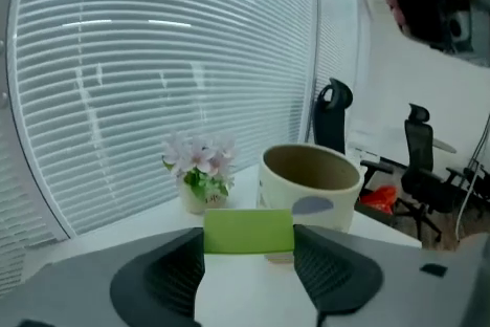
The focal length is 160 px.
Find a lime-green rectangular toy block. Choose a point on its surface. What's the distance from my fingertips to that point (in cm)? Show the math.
Where the fingertips would meet: at (261, 226), depth ~ 11.0 cm
Lime-green rectangular toy block: at (248, 232), depth ~ 8.9 cm
Forward = object depth - fingertip depth = 8.9 - 11.0 = -2.1 cm
Right of the fingertips ~ -0.9 cm
Down from the fingertips ~ -0.6 cm
Straight-line distance = sqrt(forward**2 + right**2 + down**2) = sqrt((-2.1)**2 + (-0.9)**2 + (-0.6)**2) = 2.4 cm
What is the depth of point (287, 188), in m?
0.20
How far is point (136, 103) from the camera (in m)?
0.30
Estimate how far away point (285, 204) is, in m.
0.21
